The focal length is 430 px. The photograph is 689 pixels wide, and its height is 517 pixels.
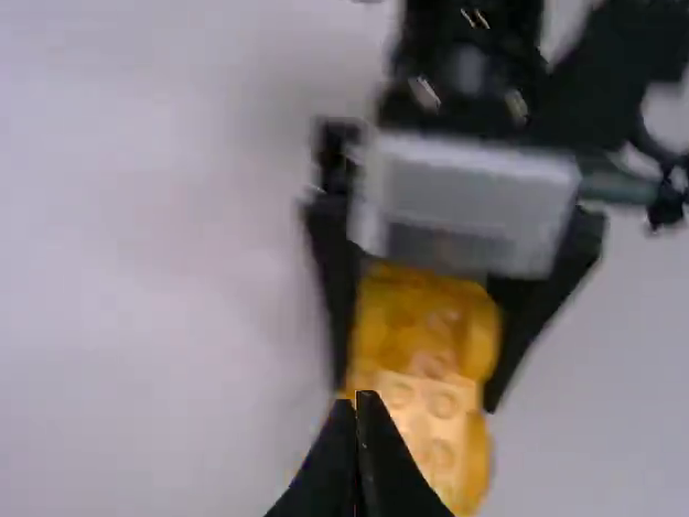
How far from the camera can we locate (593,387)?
192mm

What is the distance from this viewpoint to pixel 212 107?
25.4 centimetres

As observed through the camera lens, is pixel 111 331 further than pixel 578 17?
No

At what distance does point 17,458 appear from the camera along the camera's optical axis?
0.177 metres

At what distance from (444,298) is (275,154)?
0.126 meters

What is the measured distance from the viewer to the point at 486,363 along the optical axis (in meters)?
0.167

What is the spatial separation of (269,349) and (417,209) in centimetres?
12.8

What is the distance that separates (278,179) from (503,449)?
0.171 metres

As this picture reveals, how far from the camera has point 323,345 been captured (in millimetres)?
198

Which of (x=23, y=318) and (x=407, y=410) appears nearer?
(x=407, y=410)

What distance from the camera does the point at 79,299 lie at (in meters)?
0.205

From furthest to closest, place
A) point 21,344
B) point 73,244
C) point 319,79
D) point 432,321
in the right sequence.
1. point 319,79
2. point 73,244
3. point 21,344
4. point 432,321

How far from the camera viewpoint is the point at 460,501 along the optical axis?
0.143 m

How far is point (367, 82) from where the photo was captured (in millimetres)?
264

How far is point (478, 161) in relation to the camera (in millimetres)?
83

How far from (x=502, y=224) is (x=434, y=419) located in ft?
0.291

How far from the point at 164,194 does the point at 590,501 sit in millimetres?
245

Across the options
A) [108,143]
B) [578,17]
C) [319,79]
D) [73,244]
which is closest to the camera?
[73,244]

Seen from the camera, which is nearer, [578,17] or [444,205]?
[444,205]

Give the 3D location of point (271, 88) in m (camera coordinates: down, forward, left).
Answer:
(-0.102, 0.261, 0.044)

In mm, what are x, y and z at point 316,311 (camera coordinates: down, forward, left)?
(25, 204, 13)

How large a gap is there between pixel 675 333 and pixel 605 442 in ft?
0.221

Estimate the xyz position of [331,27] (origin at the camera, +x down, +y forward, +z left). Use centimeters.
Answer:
(-15.3, 28.4, 0.9)
